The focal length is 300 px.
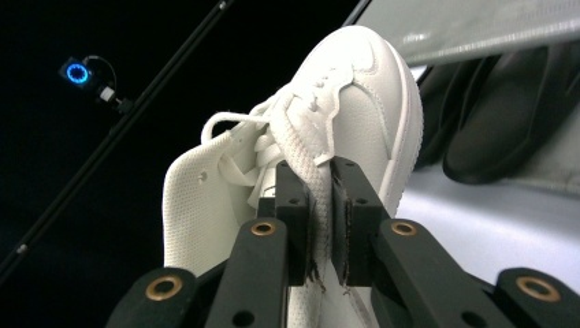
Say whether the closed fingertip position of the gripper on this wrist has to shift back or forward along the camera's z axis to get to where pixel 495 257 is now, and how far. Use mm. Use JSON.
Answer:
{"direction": "forward", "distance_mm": 178}

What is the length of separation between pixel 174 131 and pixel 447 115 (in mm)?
974

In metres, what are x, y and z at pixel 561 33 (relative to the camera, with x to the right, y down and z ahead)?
(0.150, -0.072, 0.164)

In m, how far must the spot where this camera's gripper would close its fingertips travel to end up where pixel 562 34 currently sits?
0.170

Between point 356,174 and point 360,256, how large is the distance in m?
0.025

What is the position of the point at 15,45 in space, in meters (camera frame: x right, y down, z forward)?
(-0.826, -0.356, 0.894)

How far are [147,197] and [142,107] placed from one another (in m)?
0.338

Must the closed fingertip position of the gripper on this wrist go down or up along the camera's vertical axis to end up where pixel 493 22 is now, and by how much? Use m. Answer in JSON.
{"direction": "up", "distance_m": 0.106}

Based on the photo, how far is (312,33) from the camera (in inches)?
50.48

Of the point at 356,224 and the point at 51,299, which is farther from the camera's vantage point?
the point at 51,299

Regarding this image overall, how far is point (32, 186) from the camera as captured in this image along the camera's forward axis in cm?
96.6

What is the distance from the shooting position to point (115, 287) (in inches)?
44.28

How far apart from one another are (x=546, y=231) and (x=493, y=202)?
0.056 m

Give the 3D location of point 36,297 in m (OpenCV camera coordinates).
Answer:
(-0.874, 0.462, 1.021)

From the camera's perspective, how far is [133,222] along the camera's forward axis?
43.99 inches

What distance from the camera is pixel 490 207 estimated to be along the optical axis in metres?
0.323

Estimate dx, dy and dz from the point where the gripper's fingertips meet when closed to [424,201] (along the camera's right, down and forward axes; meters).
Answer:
(0.169, 0.044, 0.278)

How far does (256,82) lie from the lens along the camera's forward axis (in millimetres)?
1223

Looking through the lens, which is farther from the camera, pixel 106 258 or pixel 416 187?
pixel 106 258

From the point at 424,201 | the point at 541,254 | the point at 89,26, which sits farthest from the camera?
the point at 89,26

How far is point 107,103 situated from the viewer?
3.317ft

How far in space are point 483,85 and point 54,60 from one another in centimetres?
116.1

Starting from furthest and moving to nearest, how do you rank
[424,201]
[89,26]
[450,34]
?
[89,26]
[424,201]
[450,34]

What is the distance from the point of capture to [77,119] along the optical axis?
98.6cm

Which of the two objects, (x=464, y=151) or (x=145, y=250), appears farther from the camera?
(x=145, y=250)

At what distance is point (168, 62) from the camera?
106.3 cm

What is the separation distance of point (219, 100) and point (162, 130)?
245 millimetres
